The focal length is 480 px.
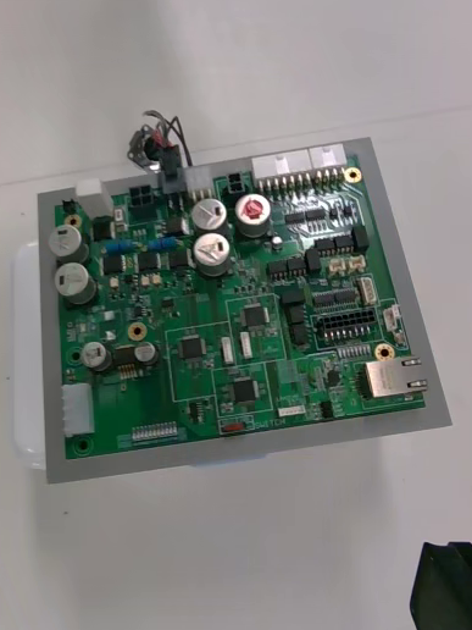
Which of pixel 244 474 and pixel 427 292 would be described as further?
pixel 427 292

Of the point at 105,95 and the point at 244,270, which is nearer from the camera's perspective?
the point at 244,270

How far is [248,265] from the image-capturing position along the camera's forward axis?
25.2cm

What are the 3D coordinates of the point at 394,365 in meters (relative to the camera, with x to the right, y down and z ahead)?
(0.072, 0.023, 0.223)

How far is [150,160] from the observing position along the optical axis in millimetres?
382

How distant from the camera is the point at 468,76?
46.6 centimetres

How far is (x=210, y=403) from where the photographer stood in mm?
231

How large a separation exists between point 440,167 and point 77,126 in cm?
33.8

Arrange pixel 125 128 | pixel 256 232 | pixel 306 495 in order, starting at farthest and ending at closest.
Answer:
pixel 125 128
pixel 306 495
pixel 256 232

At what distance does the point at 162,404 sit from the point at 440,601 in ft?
0.528

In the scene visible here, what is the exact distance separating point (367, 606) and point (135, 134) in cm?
38.6

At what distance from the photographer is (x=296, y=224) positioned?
10.13 inches

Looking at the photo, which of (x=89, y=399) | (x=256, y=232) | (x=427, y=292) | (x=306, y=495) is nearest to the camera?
(x=89, y=399)

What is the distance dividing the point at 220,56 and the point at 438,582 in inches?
19.78

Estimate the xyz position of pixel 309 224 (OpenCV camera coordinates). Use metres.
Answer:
(0.038, -0.048, 0.256)

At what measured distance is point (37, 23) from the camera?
1.672 feet

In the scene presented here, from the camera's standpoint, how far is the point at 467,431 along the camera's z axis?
1.159ft

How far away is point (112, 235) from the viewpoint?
10.19 inches

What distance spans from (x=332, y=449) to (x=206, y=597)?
0.447ft

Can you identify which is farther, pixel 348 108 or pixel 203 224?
pixel 348 108

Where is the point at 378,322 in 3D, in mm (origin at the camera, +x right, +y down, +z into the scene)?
(70, 4, 239)

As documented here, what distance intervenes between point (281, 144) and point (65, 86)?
9.04 inches

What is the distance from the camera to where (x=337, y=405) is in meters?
0.229
